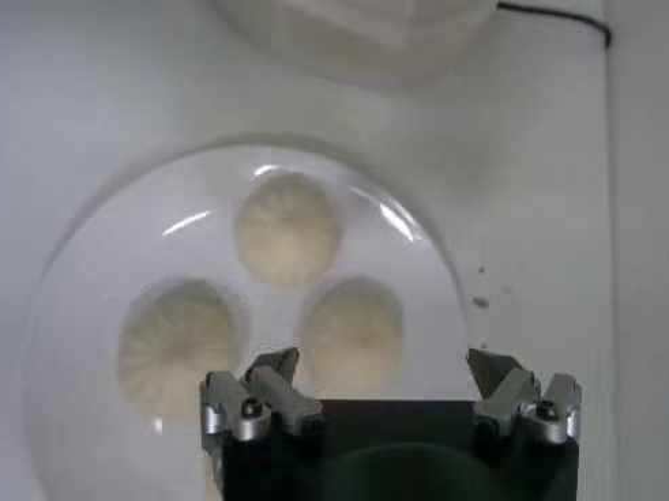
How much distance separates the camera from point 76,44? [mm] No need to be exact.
Around 359 millimeters
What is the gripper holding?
Nothing
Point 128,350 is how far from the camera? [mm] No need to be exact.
Around 292 millimeters
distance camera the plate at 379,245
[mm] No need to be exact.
Around 375 millimeters
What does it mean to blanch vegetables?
Boil briefly, then cool quickly
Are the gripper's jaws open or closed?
The gripper's jaws are open.
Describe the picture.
An open robot gripper is above a white plate of round, pale, bun-like items on a white surface.
